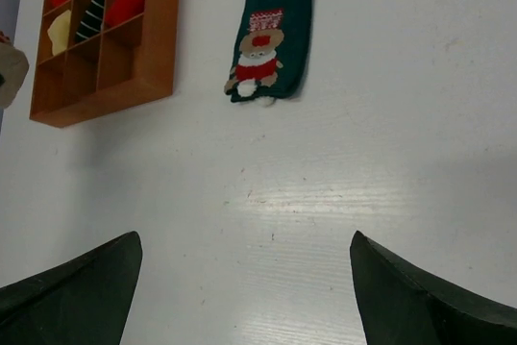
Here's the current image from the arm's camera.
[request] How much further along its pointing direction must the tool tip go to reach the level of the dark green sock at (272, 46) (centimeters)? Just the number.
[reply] 28.2
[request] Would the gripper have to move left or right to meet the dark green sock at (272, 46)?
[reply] right
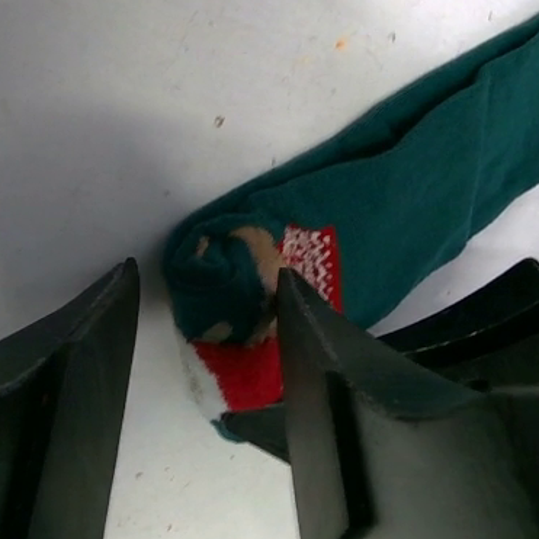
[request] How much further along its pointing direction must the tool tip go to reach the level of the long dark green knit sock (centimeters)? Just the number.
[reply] 4.0
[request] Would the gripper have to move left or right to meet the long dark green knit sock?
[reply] right
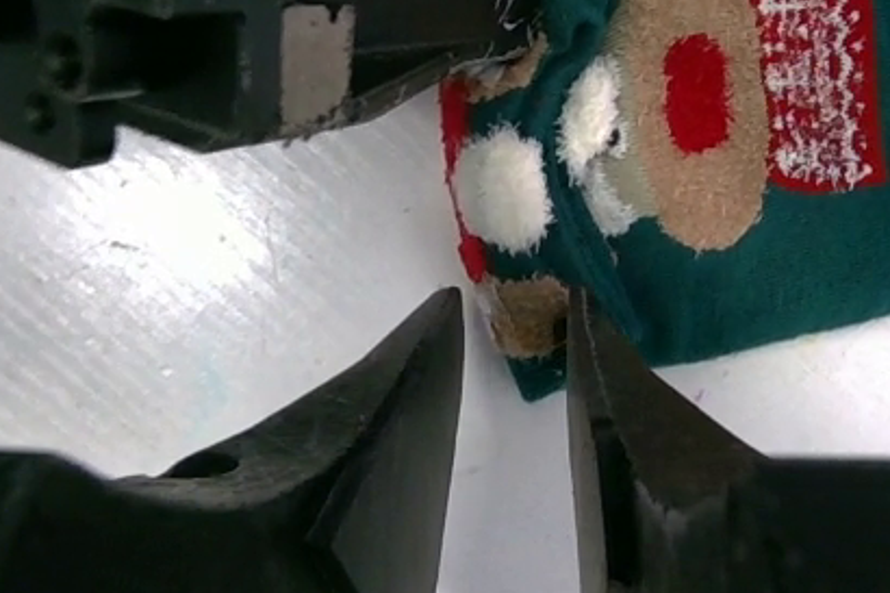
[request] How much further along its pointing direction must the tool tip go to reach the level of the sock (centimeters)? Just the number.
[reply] 3.1
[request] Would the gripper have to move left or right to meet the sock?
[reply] right
